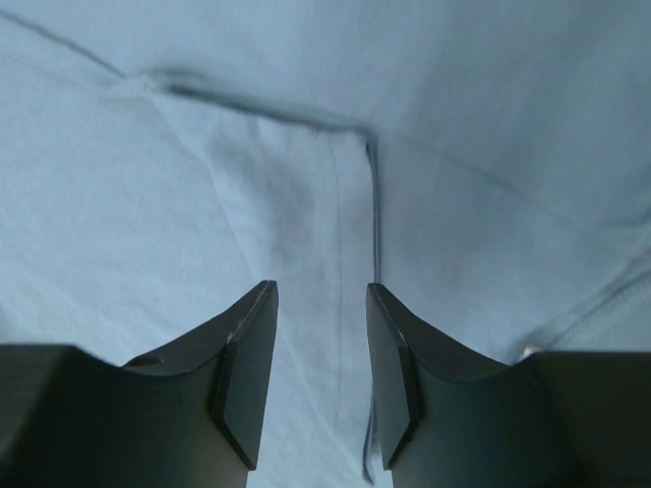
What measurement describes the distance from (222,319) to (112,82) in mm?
197

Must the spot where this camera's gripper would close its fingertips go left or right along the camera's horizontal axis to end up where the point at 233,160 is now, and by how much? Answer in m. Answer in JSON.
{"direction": "left", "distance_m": 0.047}

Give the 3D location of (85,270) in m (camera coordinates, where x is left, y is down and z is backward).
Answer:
(0.176, 0.020, -0.288)

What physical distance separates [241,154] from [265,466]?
8.22 inches

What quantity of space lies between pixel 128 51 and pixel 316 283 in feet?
0.546

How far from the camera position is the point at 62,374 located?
0.114 ft

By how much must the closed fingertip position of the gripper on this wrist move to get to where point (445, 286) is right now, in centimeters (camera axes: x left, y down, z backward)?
(-5.8, 0.2, -3.8)

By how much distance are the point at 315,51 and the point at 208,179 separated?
9.1 cm

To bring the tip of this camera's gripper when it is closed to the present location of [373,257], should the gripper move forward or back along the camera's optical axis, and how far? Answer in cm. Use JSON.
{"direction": "forward", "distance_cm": 4.8}

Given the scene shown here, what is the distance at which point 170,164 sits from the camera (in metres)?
0.231

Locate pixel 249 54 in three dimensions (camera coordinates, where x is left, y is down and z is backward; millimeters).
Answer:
(38, -92, -193)

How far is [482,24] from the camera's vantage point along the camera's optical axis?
153mm

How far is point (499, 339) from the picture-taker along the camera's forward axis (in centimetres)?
18.4

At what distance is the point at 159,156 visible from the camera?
23.3 cm

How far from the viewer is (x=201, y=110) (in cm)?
21.2

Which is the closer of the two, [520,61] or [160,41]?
[520,61]

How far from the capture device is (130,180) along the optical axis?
9.70 inches

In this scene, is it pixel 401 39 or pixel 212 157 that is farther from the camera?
pixel 212 157

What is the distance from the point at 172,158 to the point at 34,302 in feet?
0.672

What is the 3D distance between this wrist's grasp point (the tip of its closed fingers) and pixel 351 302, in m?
0.063

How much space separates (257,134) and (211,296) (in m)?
0.105

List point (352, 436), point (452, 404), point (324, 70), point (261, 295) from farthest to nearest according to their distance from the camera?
1. point (352, 436)
2. point (324, 70)
3. point (261, 295)
4. point (452, 404)

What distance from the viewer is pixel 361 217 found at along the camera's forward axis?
194 millimetres

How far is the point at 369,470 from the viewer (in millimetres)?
236

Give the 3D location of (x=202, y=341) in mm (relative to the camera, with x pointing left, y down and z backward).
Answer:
(28, 22, -89)

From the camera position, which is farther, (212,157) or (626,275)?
(212,157)

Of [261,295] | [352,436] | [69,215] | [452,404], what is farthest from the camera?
[69,215]
